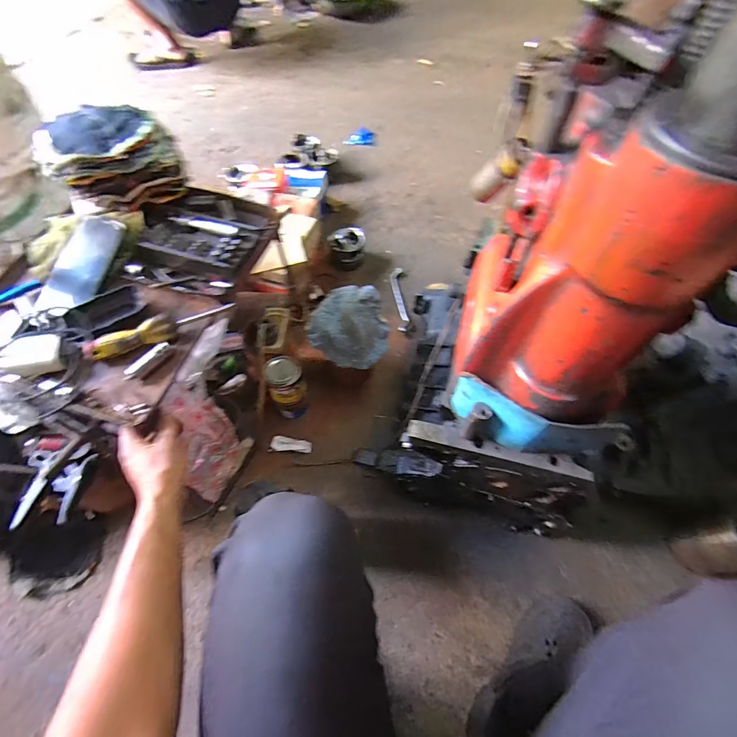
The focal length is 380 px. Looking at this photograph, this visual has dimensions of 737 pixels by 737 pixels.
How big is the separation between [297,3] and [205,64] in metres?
0.777

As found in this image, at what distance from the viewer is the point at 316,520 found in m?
0.354

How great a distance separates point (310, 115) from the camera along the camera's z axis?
4.743 ft

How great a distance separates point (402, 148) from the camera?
142.4 centimetres

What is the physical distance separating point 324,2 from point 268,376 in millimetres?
2295

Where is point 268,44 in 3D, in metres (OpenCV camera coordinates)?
(-0.483, -1.559, 1.848)

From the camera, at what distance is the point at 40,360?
0.497 m

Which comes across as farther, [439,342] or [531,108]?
[439,342]

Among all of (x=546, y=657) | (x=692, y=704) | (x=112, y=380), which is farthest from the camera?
(x=546, y=657)

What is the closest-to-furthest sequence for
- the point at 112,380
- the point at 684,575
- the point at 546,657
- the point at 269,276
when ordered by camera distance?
the point at 112,380 < the point at 546,657 < the point at 684,575 < the point at 269,276

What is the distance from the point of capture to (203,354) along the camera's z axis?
0.787 metres

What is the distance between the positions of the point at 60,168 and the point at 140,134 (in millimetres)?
121

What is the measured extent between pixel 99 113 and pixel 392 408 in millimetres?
714

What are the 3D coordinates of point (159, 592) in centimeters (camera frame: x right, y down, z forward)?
(-20.5, 21.9, 37.5)

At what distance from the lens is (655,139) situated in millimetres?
205

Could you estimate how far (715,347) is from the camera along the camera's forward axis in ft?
2.260

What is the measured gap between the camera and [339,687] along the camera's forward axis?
0.330m

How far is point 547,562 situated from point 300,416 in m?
0.563

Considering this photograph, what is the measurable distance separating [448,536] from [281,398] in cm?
42.0

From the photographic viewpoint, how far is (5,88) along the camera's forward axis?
715 millimetres

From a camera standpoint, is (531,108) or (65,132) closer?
(531,108)

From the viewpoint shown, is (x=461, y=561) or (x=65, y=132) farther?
(x=461, y=561)

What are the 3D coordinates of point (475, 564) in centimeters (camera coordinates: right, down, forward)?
(19.5, 35.9, 70.1)
